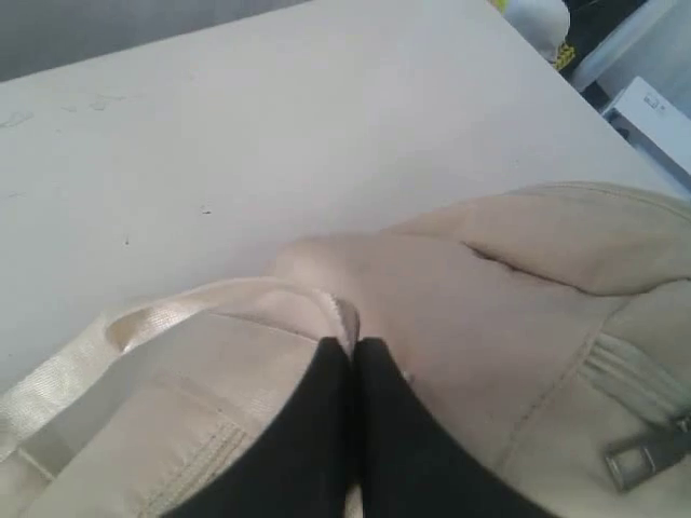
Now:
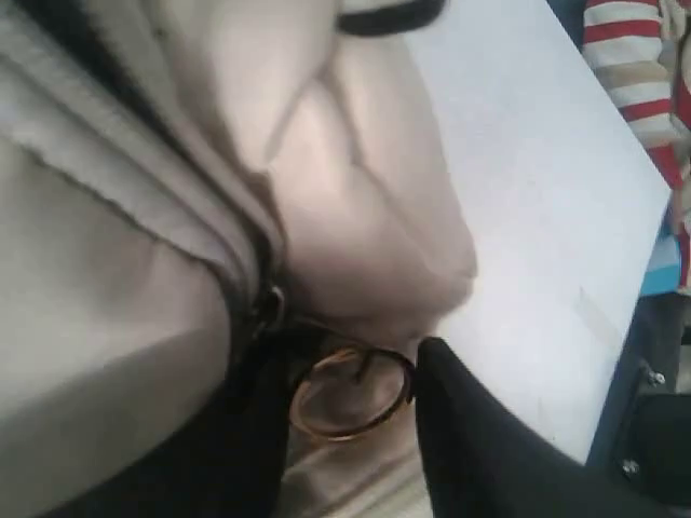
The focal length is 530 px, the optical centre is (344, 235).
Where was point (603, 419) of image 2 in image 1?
out of view
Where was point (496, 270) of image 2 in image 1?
out of view
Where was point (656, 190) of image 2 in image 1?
out of view
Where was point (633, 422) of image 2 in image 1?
out of view
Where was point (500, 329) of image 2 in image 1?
out of view
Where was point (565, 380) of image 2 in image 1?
out of view
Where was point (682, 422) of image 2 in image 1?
out of view
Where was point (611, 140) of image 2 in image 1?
out of view
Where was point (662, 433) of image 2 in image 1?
out of view
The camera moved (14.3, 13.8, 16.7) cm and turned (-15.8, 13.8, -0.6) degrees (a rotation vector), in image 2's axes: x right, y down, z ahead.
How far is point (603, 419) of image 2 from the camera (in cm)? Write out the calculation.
Match in image 1: out of view, so can't triangulate
Depth by eye ≈ 35.7 cm
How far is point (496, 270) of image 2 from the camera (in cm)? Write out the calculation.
Match in image 1: out of view, so can't triangulate
Depth by eye ≈ 34.4 cm
